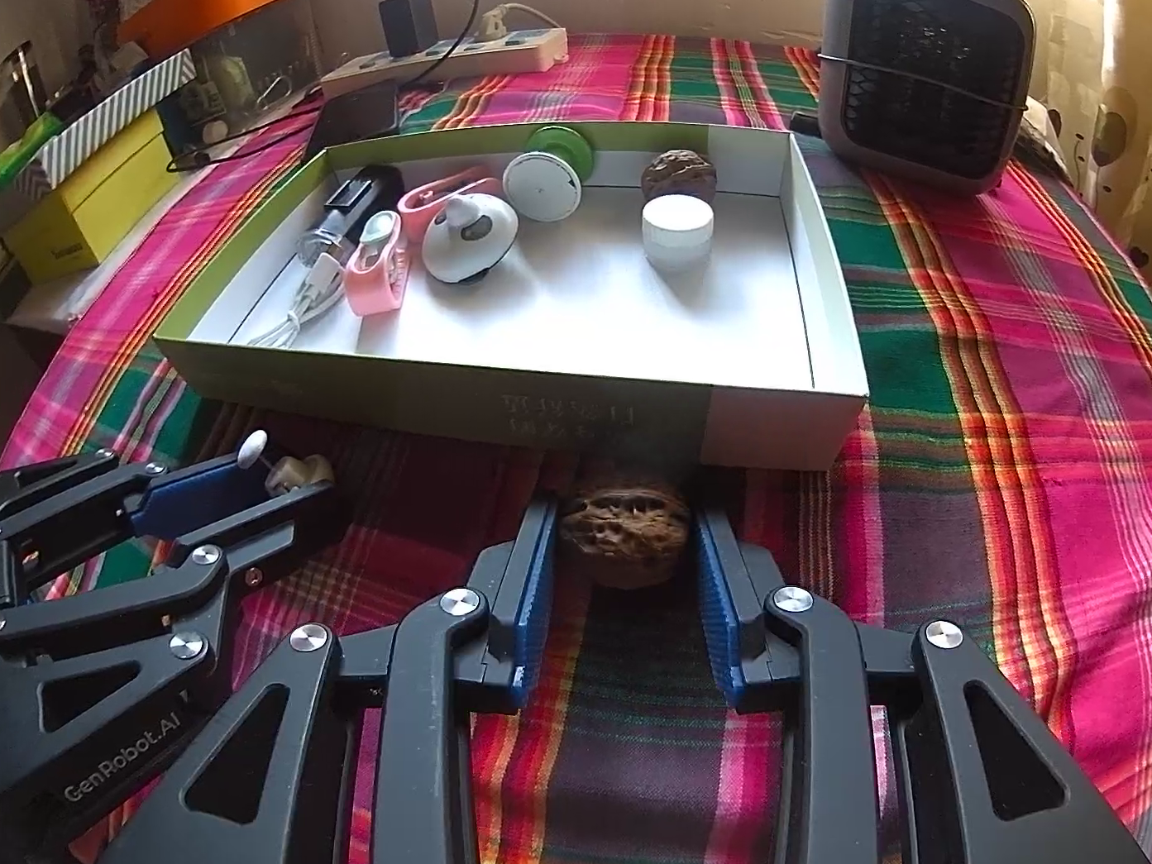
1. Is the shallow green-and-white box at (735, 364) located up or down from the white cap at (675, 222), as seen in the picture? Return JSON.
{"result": "down"}
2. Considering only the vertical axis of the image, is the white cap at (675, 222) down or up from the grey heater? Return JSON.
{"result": "down"}
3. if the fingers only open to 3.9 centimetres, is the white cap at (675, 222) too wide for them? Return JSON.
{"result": false}
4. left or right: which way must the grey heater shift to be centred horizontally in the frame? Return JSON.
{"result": "left"}
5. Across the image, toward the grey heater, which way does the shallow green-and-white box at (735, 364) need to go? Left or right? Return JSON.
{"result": "right"}
